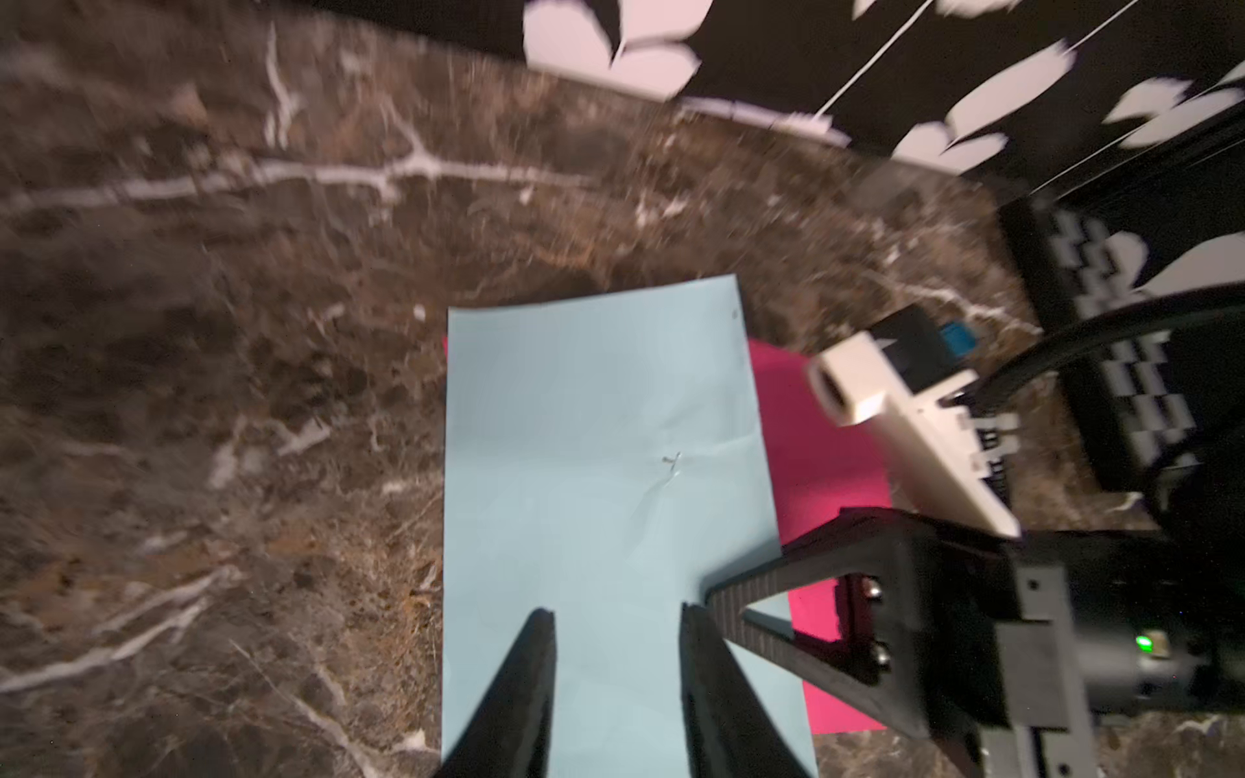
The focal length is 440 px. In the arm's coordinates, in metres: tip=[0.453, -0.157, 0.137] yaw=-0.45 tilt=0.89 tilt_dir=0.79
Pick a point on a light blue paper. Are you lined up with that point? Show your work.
Light blue paper: pixel (607, 476)
Spot straight below the gripper: (515, 586)
Error right in the image ≈ 0.038 m
Error up in the image ≈ 0.046 m
Image right, in the arm's axes = (cos(yaw), sin(yaw)) = (cos(-0.45), sin(-0.45)) = (0.900, -0.435)
Image up, in the arm's axes = (-sin(yaw), cos(yaw)) = (0.435, 0.900)
Move = error right × image right + error up × image up = 0.038 × (0.900, -0.435) + 0.046 × (0.435, 0.900) = (0.054, 0.025) m
Goal = tip + move = (0.453, -0.157) + (0.054, 0.025) = (0.507, -0.132) m
Length of the move = √(0.054² + 0.025²) = 0.060 m
Lined up (within 0.02 m)? 0.060 ≥ 0.02, so no
